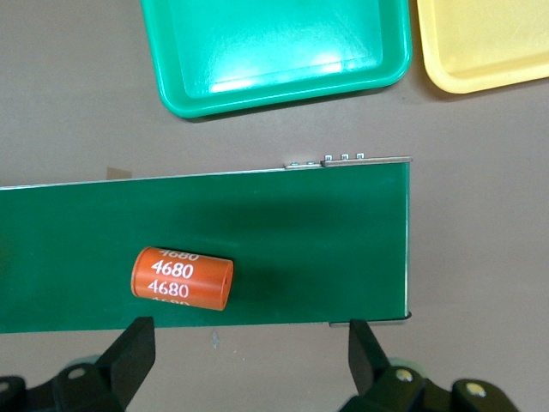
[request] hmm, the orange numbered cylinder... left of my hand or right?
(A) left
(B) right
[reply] A
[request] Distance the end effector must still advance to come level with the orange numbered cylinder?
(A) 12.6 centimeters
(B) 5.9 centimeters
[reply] A
